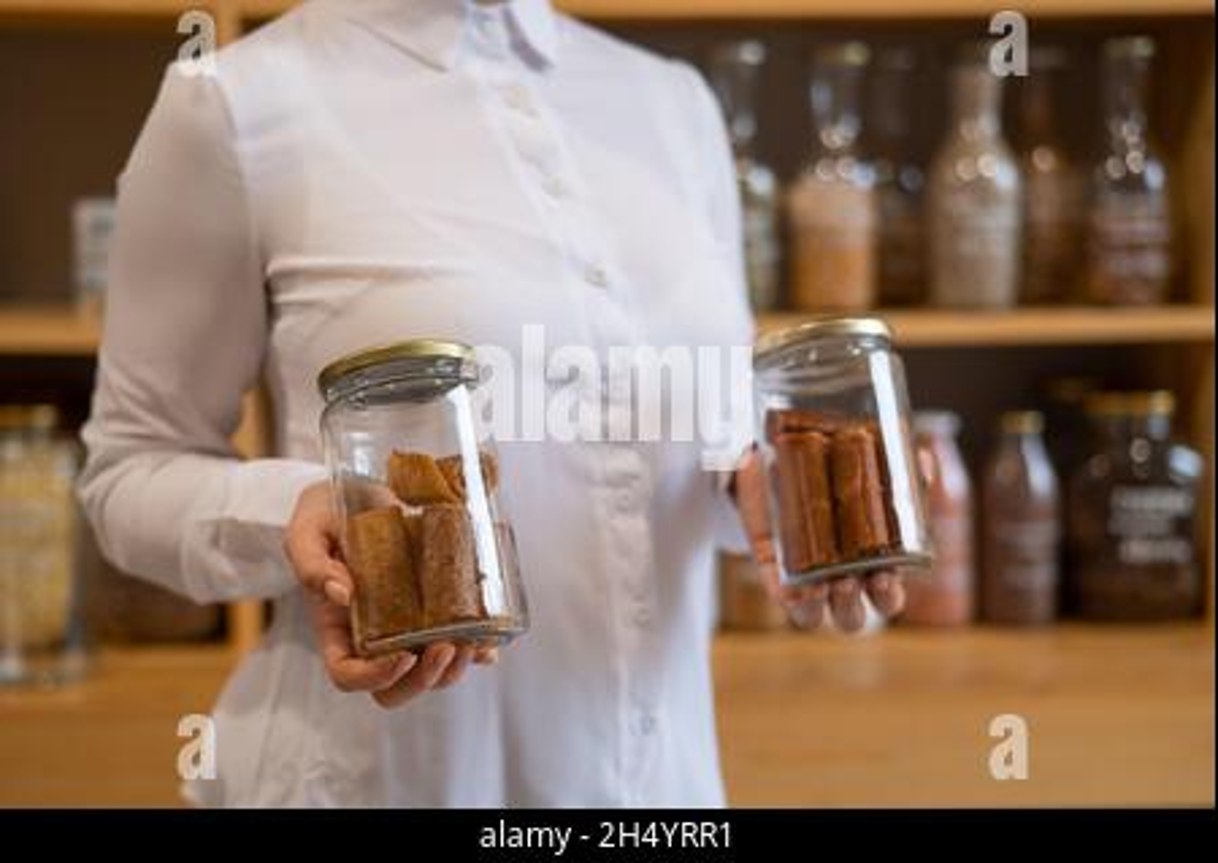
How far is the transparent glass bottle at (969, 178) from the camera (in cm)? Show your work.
Edges: (982, 49), (980, 309)
Physical size: about 20.1 cm
Size in the image = sqrt((982 - 980)^2 + (309 - 49)^2) = 260 px
Focal length: about 1600 px
Distance from the camera = focal length * physical size / size in the image = 1600 * 20.1 / 260 = 123.7 cm
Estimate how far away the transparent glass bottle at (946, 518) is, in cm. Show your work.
Edges: (950, 410), (935, 627)
Physical size: about 17.2 cm
Size in the image = sqrt((950 - 935)^2 + (627 - 410)^2) = 218 px
Distance from the camera = focal length * physical size / size in the image = 1600 * 17.2 / 218 = 126.2 cm
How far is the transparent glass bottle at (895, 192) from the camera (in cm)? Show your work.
Edges: (889, 47), (905, 305)
Physical size: about 20.6 cm
Size in the image = sqrt((905 - 889)^2 + (305 - 47)^2) = 258 px
Distance from the camera = focal length * physical size / size in the image = 1600 * 20.6 / 258 = 127.8 cm
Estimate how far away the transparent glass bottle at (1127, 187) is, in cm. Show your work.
Edges: (1127, 37), (1127, 305)
Physical size: about 21.0 cm
Size in the image = 305 - 37 = 268 px
Distance from the camera = focal length * physical size / size in the image = 1600 * 21.0 / 268 = 125.4 cm
